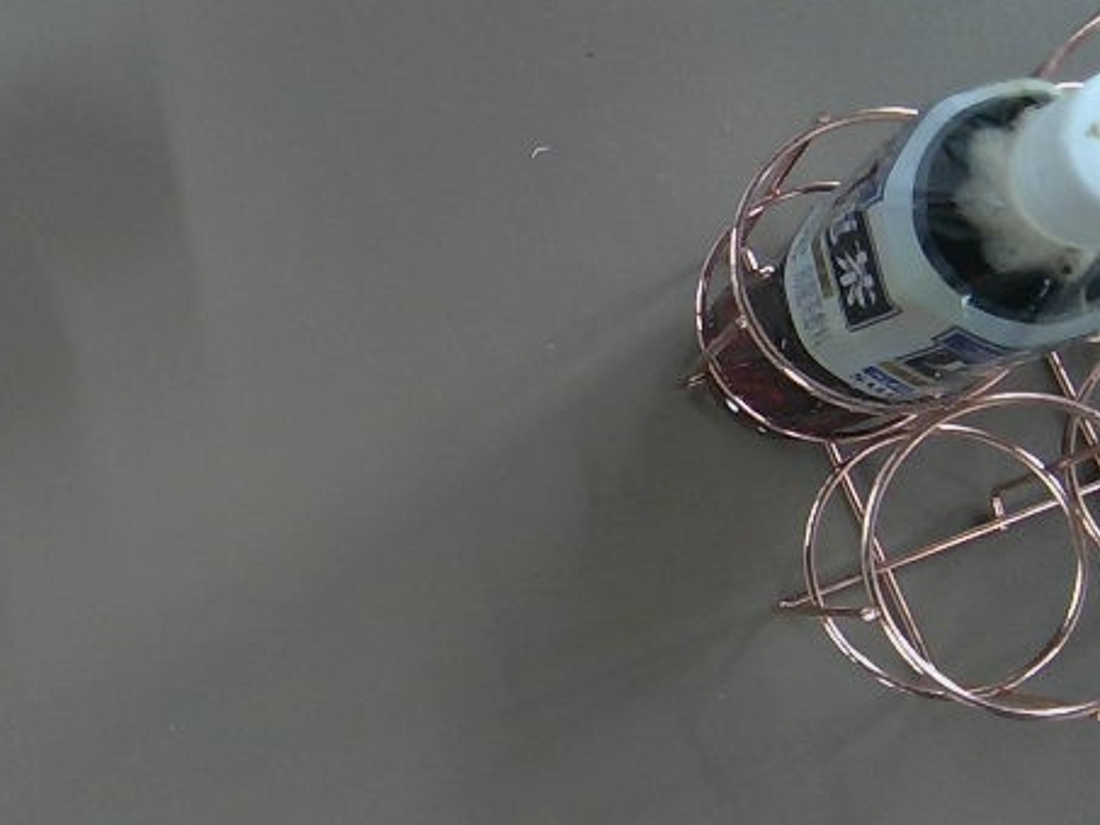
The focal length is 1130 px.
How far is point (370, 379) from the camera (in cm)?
43.1
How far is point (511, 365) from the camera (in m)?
0.428
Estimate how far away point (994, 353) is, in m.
0.255
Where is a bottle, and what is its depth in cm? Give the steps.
Location: (994, 239)
Edges: (905, 131), (1010, 363)
Size in pixels = sqrt((1010 - 905)^2 + (363 - 131)^2) = 255 px
Physical size: about 5.7 cm
Depth = focal length * physical size / size in pixels = 1130 * 5.7 / 255 = 25.3 cm
